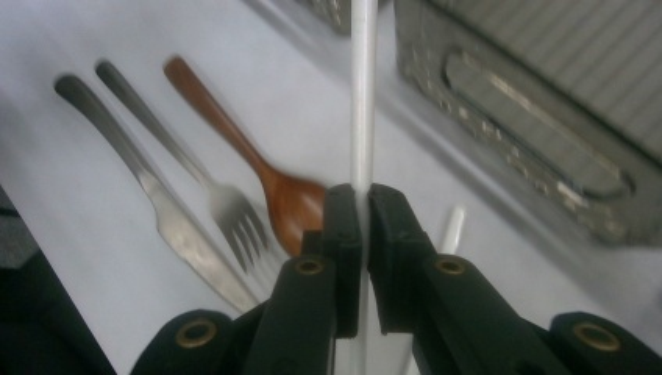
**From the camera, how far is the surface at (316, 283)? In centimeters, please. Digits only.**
6.2

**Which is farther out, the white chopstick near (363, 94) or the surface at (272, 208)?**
surface at (272, 208)

